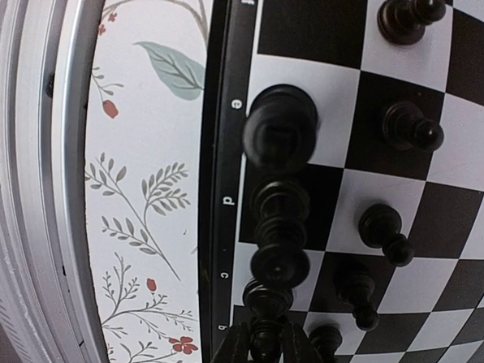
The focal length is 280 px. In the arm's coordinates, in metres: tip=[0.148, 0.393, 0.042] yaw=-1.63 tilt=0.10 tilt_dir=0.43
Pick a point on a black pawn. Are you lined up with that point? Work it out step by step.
Black pawn: at (403, 19)
Going straight down, the gripper lands at: (266, 306)
Error right in the picture ≈ 0.041 m
Error up in the picture ≈ 0.105 m
Picture right, in the arm's axes = (cos(yaw), sin(yaw)) = (cos(-1.63), sin(-1.63)) = (-0.059, -0.998)
Picture up, in the arm's axes = (-sin(yaw), cos(yaw)) = (0.998, -0.059)
Move = error right × picture right + error up × picture up = 0.041 × (-0.059, -0.998) + 0.105 × (0.998, -0.059) = (0.102, -0.047) m
Target = tip + move = (0.148, 0.393) + (0.102, -0.047) = (0.250, 0.346) m
Length of the move = √(0.102² + (-0.047)²) = 0.112 m
Lined up (within 0.02 m)? 0.112 ≥ 0.02, so no
